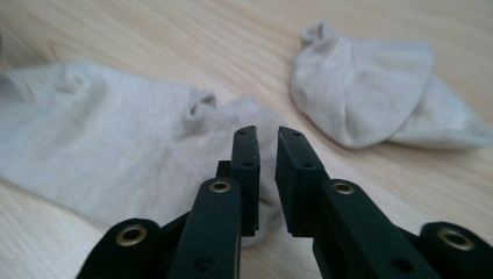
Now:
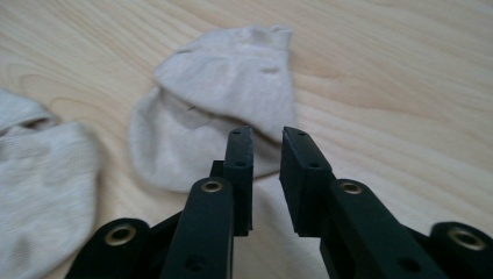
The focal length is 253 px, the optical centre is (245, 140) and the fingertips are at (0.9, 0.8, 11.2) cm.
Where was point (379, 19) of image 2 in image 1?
[425, 26]
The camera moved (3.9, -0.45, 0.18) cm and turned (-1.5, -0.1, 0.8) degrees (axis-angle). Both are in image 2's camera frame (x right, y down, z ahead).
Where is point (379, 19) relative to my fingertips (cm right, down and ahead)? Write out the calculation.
In image 1: (425, 26)
Lens distortion: small
Without the rotation = (425, 26) rotated by (1.5, 0.1, -0.8) degrees = (426, 15)
Parallax in x = 426 - 379 = 47 px
Pixels from centre = 426 - 245 = 181 px
Depth = (focal length × move right - pixels from centre × move ahead) / parallax = (253 × 3.9 - 181 × 0.18) / 47 = (986.7 - 32.58) / 47 = 954.12 / 47 = 20.3 cm
Right of the camera ≈ 10.9 cm
Down from the camera ≈ -9.8 cm
From the fingertips = (right, down, depth) - fingertips = (10.9, -9.8, 20.3) - (0.9, 0.8, 11.2) = (10.0, -10.6, 9.1) cm
Between the fingers? no
